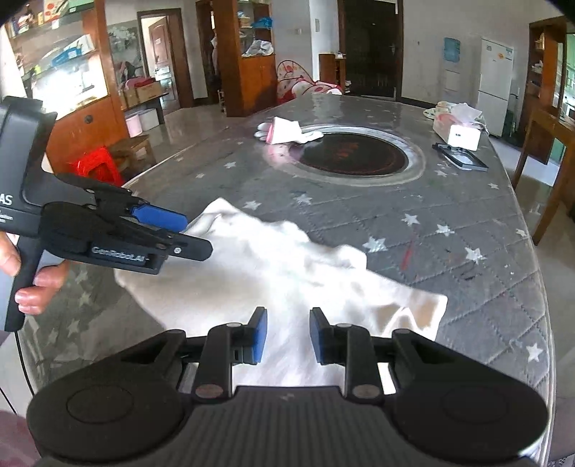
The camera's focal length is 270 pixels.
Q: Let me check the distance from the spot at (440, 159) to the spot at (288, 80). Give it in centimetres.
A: 351.7
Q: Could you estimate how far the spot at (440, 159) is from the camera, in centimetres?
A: 44.7
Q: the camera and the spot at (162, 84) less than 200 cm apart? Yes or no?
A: no
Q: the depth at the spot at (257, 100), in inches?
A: 127.5
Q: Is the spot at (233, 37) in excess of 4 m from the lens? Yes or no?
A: no
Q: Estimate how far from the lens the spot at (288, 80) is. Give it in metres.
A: 3.199
